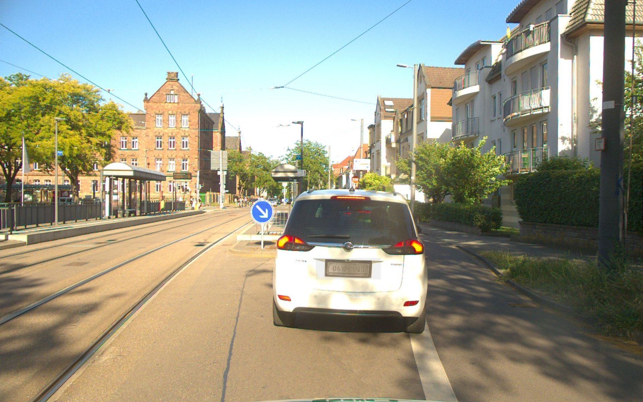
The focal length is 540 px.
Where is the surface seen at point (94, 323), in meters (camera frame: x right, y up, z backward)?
(-2.87, -1.48, -6.70)

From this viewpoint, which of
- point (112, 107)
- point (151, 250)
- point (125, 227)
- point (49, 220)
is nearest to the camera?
point (151, 250)

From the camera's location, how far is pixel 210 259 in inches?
543

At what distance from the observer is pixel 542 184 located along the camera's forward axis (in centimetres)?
1744

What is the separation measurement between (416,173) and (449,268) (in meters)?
22.7

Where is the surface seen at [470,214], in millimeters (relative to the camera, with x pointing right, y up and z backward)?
(6533, -729, -24660)

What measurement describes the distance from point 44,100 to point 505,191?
4384 centimetres

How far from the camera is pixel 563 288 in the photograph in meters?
8.82

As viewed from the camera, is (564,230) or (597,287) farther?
(564,230)

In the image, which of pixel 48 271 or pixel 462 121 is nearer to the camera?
pixel 48 271

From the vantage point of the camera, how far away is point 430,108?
164ft

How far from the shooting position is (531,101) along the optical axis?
26733 millimetres

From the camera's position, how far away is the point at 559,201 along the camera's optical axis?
649 inches

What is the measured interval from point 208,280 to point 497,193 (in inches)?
1014

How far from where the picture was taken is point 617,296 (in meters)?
7.49

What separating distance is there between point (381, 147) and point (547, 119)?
135 feet

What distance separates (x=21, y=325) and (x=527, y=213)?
641 inches

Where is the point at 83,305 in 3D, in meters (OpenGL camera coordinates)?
(-3.48, -1.47, -7.74)

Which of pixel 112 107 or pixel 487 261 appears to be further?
pixel 112 107

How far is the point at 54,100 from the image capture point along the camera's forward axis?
52291 millimetres

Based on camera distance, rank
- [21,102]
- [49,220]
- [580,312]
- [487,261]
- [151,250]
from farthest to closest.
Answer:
[21,102]
[49,220]
[151,250]
[487,261]
[580,312]

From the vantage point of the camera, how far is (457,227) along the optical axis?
87.1 ft

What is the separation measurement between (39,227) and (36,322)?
17.1 metres
